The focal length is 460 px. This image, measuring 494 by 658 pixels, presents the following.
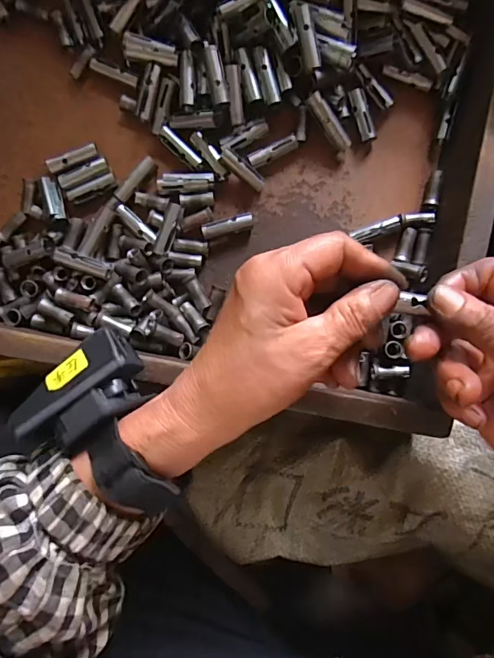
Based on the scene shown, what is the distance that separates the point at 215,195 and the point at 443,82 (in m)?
0.18

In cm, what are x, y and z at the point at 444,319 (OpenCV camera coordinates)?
(9.9, -0.5, 23.1)

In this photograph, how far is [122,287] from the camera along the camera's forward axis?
1.045ft

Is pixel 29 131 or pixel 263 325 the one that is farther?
pixel 29 131

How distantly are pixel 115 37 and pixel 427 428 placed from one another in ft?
1.09

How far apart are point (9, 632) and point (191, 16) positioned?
1.248ft

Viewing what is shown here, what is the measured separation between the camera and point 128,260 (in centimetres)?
31.6

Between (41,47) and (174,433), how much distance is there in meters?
0.30

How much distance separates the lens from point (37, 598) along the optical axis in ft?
0.71

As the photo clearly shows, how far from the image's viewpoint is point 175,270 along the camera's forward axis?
327 mm

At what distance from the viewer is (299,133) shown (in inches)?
12.84

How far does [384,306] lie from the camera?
0.737ft

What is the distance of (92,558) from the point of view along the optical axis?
22.8 cm

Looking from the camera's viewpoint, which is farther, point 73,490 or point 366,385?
point 366,385

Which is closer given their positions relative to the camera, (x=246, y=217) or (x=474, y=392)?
(x=474, y=392)

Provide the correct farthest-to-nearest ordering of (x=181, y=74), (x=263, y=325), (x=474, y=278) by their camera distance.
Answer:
(x=181, y=74) → (x=474, y=278) → (x=263, y=325)

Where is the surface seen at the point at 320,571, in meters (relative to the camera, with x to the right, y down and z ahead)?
(0.102, 0.338, 0.637)

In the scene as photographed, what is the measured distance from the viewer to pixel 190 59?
0.31 m

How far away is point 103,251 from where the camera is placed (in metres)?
0.33

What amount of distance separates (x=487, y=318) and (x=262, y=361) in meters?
0.11

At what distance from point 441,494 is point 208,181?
272 mm

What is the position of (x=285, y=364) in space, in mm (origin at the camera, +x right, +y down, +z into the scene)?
(18, 16, 209)

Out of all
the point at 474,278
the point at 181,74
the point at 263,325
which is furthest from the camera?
the point at 181,74
